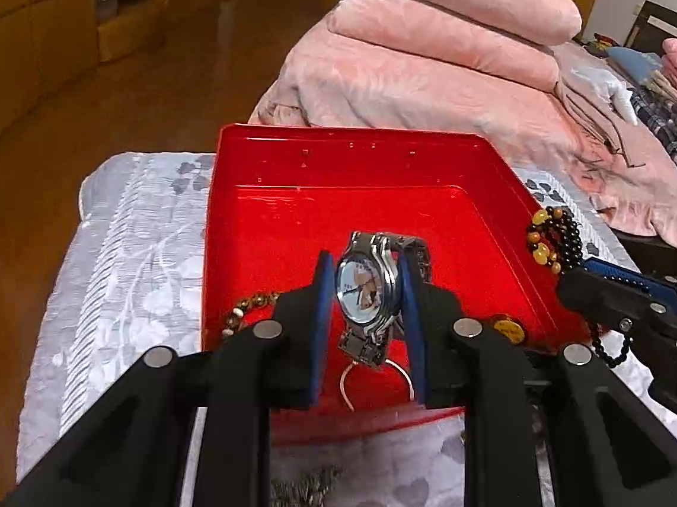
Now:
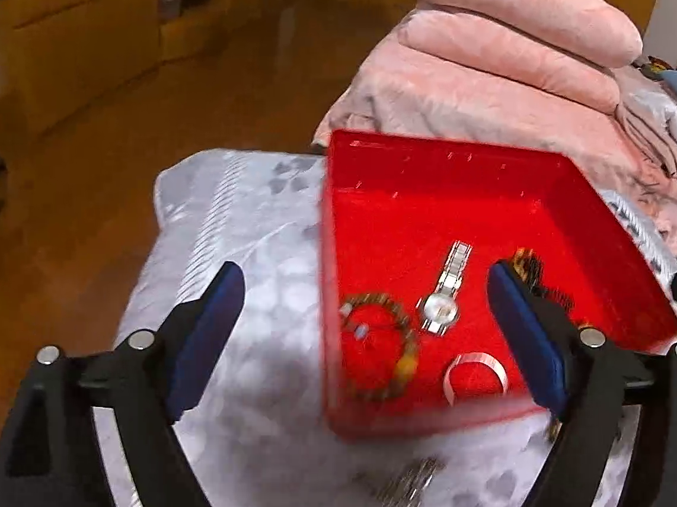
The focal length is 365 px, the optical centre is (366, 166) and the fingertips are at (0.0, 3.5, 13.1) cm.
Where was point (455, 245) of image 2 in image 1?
[355, 237]
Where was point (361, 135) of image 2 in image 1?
[253, 128]
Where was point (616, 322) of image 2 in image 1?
[542, 311]
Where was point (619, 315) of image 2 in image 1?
[544, 302]
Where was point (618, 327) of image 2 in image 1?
[543, 316]
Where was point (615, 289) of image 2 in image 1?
[534, 275]
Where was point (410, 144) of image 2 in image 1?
[309, 135]
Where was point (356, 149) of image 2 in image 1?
[248, 144]
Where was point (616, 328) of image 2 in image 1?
[541, 317]
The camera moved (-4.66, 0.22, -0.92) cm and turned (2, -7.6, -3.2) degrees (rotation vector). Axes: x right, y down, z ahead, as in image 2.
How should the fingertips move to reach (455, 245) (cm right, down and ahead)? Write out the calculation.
Same point in image 1: (355, 237)
Lens distortion: small
Without the rotation = (355, 237) rotated by (-2, 7.6, 3.2) degrees = (399, 251)
Parallax in x = 399 − 455 = -56 px
Pixels from centre = 399 − 366 = 33 px
Depth = (focal length × move right − pixels from centre × move ahead) ÷ parallax = (365 × (-4.66) − 33 × (-0.92)) ÷ (-56) = (-1700.9 − (-30.36)) ÷ (-56) = -1670.54 ÷ (-56) = 29.8 cm
Right of the camera ≈ 7.6 cm
Down from the camera ≈ 6.7 cm
Offset = (right, down, depth) − fingertips = (7.6, 6.7, 29.8) − (0.0, 3.5, 13.1) = (7.6, 3.2, 16.7) cm
Is that point where the fingertips would close? no
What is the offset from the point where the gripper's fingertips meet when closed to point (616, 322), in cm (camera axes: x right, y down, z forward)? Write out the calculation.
Same point in image 1: (542, 311)
Lens distortion: too large to triangulate
Depth by eye ≈ 24.0 cm
Right of the camera ≈ 21.8 cm
Down from the camera ≈ 13.6 cm
Offset = (right, down, depth) − fingertips = (21.8, 13.6, 24.0) − (0.0, 3.5, 13.1) = (21.8, 10.1, 10.9) cm
Is that point where the fingertips would close? no
